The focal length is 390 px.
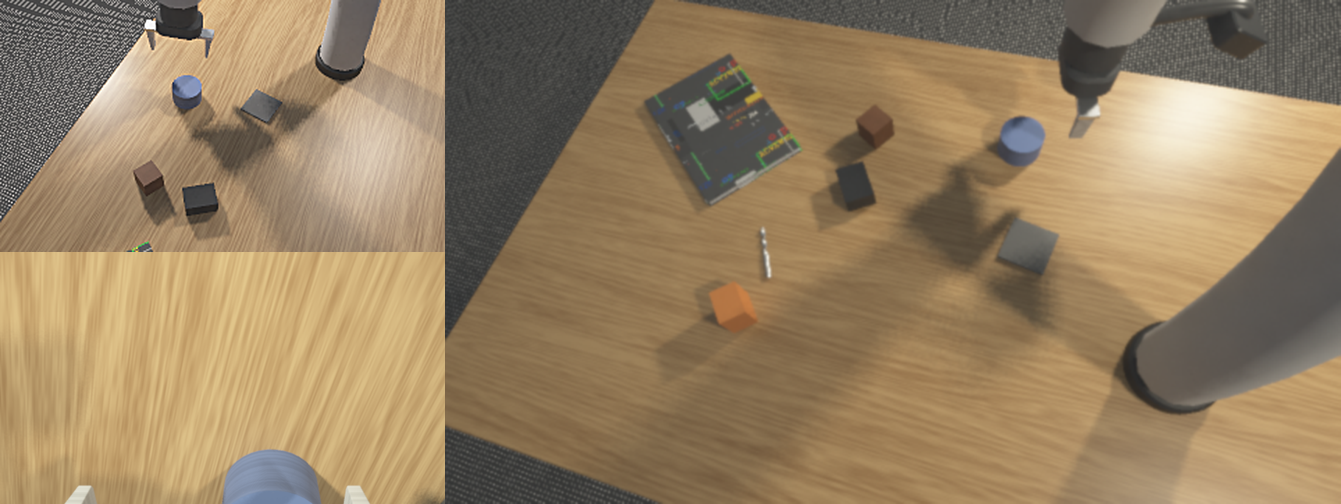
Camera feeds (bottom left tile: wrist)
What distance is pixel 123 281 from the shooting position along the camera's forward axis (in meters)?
0.17

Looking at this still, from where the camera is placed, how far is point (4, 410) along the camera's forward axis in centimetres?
20.8

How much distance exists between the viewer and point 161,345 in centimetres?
18.4

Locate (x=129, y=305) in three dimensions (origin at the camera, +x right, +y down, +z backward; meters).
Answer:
(-0.040, -0.032, -0.176)

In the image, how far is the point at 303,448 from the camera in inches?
7.97

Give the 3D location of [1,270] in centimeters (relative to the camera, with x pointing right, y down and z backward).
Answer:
(-9.3, -4.6, -17.5)

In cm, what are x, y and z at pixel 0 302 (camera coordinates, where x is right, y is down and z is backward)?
(-9.7, -3.3, -18.2)

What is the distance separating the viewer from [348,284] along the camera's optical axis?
16.2cm

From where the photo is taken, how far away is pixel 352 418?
191 mm

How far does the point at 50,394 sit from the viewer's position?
0.660 feet

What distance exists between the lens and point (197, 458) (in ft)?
0.69

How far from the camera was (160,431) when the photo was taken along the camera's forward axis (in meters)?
0.21
